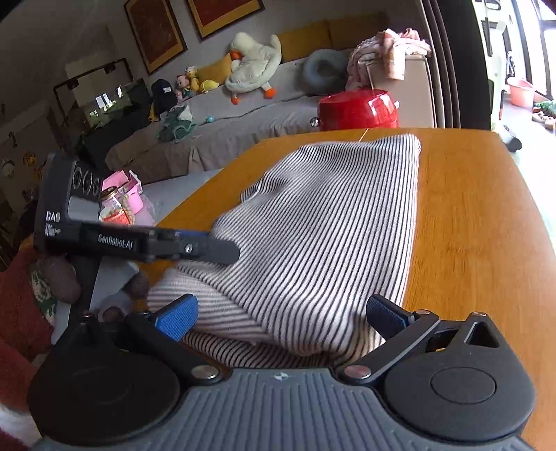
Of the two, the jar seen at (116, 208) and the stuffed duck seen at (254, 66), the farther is the stuffed duck.
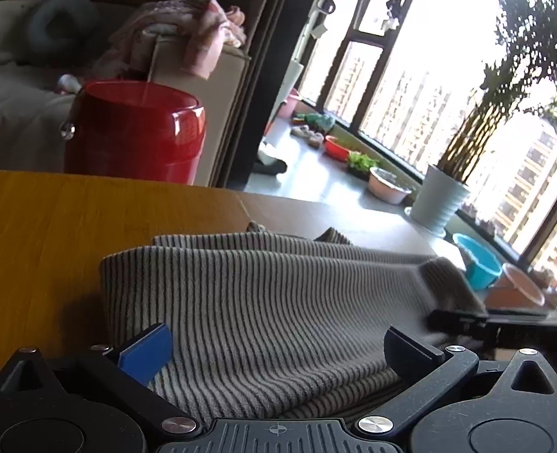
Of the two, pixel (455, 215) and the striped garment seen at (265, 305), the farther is pixel (455, 215).
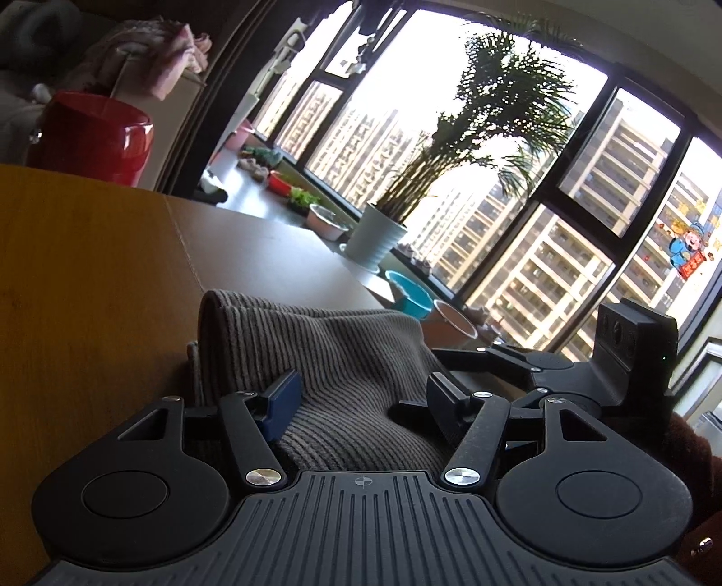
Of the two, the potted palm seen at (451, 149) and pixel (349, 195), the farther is pixel (349, 195).
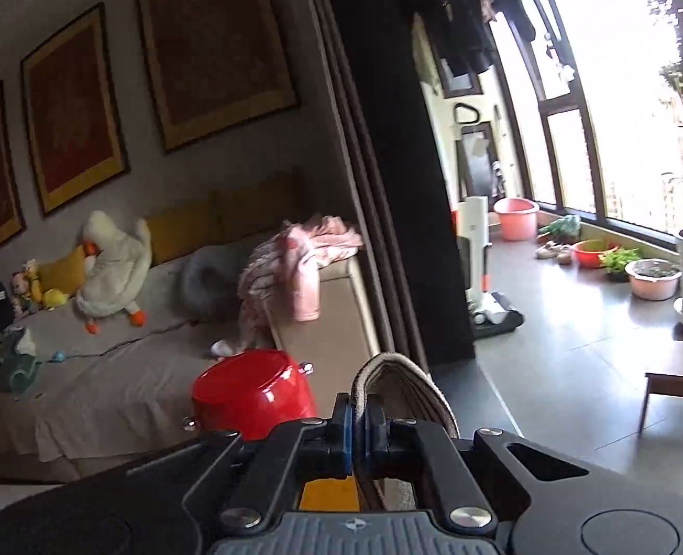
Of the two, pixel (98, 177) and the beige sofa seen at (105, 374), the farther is pixel (98, 177).
